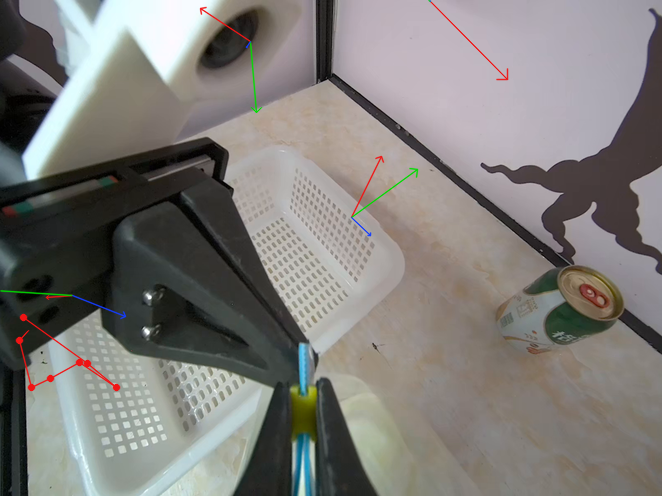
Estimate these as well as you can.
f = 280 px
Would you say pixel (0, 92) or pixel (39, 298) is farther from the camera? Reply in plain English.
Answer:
Between pixel (0, 92) and pixel (39, 298), the one lying at greater depth is pixel (0, 92).
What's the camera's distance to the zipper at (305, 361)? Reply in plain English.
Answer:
The zipper at (305, 361) sits 9.6 cm from the camera.
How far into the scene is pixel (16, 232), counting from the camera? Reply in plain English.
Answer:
Along the camera's viewing axis, pixel (16, 232) is 6.2 cm out.
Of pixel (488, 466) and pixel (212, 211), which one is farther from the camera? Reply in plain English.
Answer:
Of pixel (212, 211) and pixel (488, 466), the one with the larger depth is pixel (488, 466).
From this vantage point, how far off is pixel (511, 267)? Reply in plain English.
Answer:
Pixel (511, 267) lies at roughly 44.2 cm from the camera.
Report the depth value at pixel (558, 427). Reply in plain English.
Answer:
From the viewpoint of this photo, pixel (558, 427) is 34.5 cm away.
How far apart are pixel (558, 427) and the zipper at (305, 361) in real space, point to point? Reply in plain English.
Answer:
The vector from pixel (558, 427) to the zipper at (305, 361) has a length of 38.8 cm.
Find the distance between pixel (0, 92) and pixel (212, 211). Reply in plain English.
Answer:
Pixel (212, 211) lies at a distance from pixel (0, 92) of about 9.2 cm.
